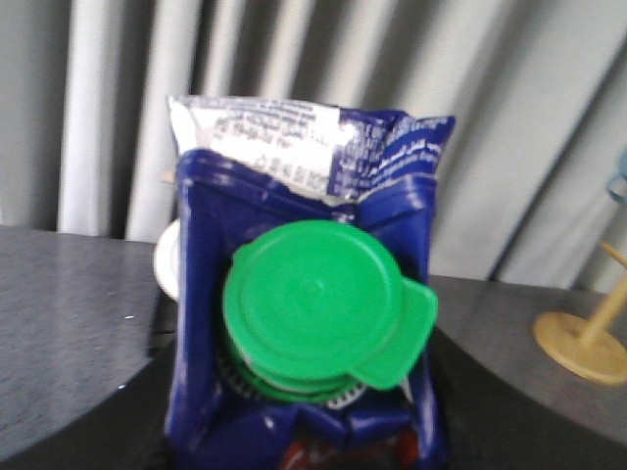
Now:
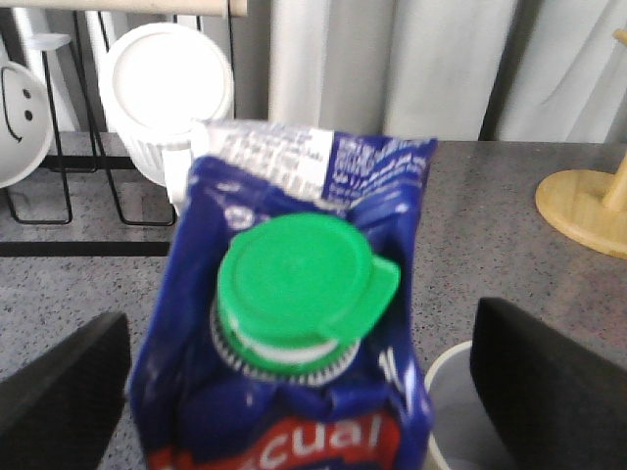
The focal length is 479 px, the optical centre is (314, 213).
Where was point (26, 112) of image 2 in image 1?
hidden
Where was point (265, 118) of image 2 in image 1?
hidden
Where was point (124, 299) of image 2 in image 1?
hidden
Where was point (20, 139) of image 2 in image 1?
hidden
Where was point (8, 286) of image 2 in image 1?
hidden
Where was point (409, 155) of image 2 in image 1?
moved
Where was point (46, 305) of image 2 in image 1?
hidden
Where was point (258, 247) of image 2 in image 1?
moved
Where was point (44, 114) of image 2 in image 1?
hidden
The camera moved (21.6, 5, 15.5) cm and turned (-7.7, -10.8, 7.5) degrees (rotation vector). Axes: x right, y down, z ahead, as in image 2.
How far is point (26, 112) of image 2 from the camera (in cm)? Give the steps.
Same point in image 1: hidden, so can't triangulate
Estimated depth ≈ 31.2 cm
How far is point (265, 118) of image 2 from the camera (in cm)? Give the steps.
Same point in image 1: hidden, so can't triangulate
Estimated depth ≈ 56.1 cm
